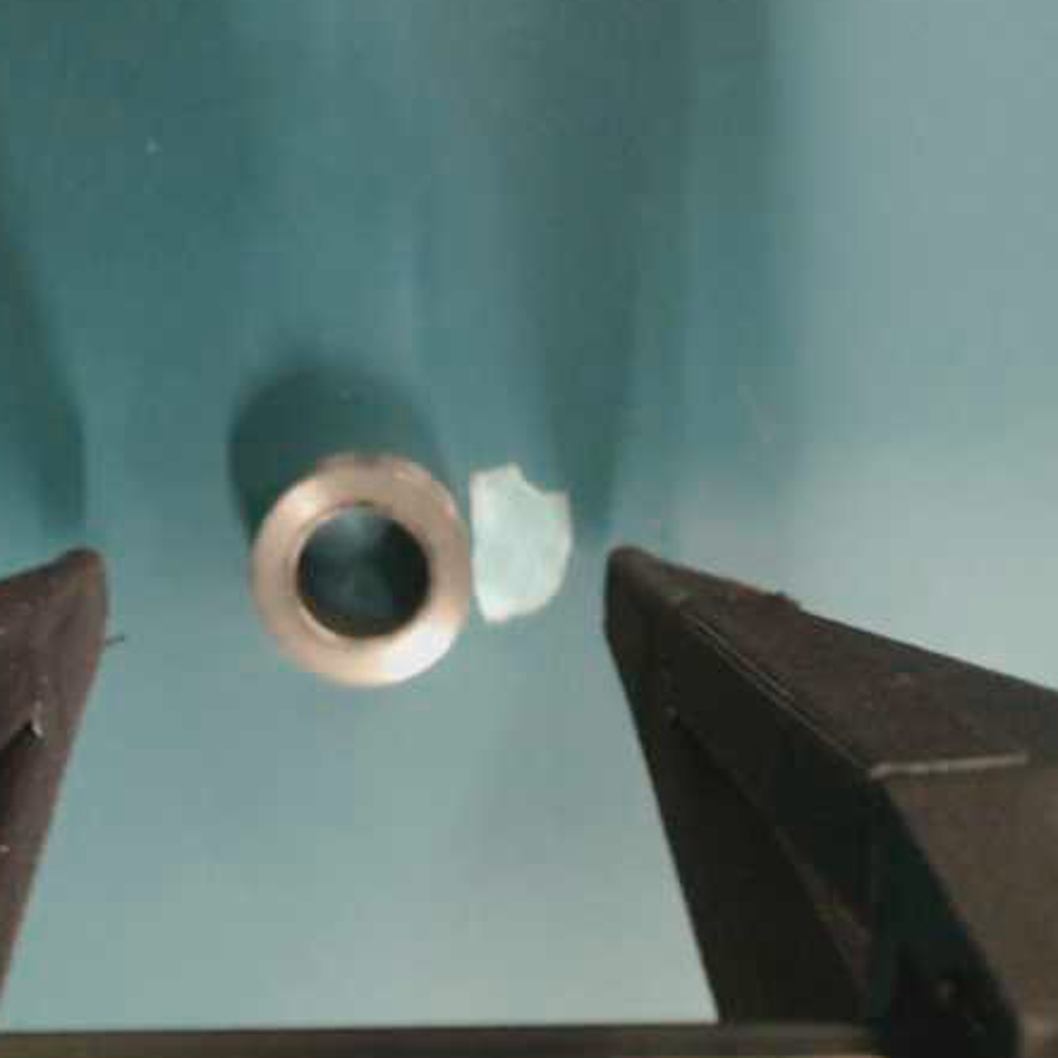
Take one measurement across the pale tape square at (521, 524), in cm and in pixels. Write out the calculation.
Real size ≈ 1.8 cm
Opposite edges: (519, 465), (525, 615)
Apparent size = √((525 − 519)² + (615 − 465)²) = 150 px
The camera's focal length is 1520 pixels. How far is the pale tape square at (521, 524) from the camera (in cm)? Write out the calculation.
Distance from the camera = focal length × real size ÷ apparent size = 1520 × 1.8 ÷ 150 = 18.2 cm
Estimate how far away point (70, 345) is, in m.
0.176
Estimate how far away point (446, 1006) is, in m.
0.194
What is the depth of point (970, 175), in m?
0.172
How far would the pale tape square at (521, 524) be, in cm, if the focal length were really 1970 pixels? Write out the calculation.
Distance from the camera = focal length × real size ÷ apparent size = 1970 × 1.8 ÷ 150 = 23.6 cm
